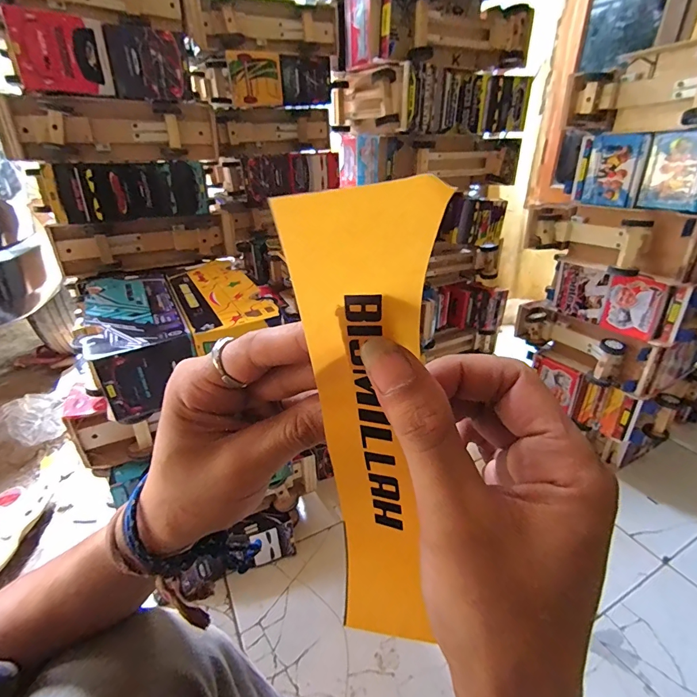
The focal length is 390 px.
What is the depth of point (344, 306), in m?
0.121
